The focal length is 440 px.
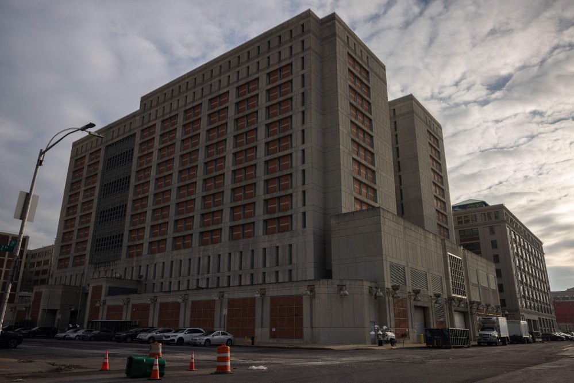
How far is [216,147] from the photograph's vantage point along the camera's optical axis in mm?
77125

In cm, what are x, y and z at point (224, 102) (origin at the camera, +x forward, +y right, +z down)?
(7894, -1128, -1598)

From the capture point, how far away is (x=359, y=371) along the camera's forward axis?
18.9 m

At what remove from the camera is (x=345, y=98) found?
227 feet

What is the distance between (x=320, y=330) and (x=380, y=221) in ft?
51.7

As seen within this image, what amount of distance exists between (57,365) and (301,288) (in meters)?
31.5

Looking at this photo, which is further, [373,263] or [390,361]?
[373,263]

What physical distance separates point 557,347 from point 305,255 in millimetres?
31228

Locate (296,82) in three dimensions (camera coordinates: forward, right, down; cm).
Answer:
(6894, 145, -1712)

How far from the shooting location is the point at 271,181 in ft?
221

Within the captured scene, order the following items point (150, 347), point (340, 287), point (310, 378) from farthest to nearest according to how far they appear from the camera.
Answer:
point (340, 287), point (150, 347), point (310, 378)

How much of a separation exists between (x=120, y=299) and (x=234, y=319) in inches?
1041

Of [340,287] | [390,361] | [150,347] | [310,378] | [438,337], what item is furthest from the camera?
[340,287]

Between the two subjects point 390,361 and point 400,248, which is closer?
point 390,361

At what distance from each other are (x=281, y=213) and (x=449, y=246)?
28706 millimetres

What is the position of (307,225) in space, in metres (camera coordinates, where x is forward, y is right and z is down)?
(60.84, 2.79, 4.74)

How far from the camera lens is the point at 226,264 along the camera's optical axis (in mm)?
68625

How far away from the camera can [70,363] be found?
72.4 feet

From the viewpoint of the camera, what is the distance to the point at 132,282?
257ft

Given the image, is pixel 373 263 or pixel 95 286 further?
pixel 95 286

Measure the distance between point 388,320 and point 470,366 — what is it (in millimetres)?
31096

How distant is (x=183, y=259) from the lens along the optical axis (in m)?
74.8

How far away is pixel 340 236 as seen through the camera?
58.1 meters
